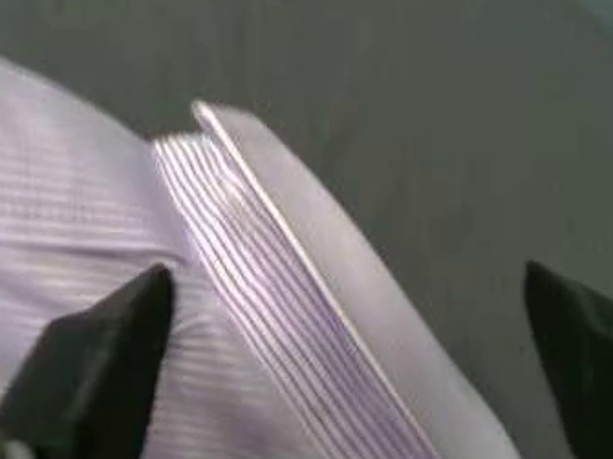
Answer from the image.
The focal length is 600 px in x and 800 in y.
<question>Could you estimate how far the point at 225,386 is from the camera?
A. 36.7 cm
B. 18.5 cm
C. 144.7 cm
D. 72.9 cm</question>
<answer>B</answer>
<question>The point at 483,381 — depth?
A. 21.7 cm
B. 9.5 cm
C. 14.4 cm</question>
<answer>A</answer>
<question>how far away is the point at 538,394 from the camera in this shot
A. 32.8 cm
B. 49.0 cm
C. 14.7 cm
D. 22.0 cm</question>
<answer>D</answer>
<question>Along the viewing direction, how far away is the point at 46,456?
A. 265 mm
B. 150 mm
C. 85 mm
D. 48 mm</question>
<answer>C</answer>
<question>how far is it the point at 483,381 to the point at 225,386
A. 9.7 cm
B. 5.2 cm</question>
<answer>A</answer>
